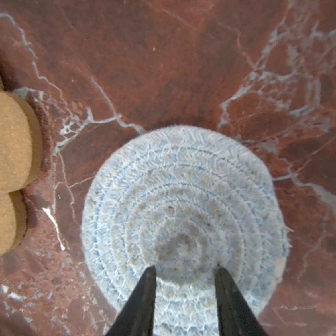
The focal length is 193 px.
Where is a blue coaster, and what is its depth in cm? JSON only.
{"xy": [183, 201], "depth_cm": 9.4}
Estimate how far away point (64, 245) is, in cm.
11.7
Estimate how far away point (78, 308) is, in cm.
12.3
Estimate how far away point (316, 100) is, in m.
0.08
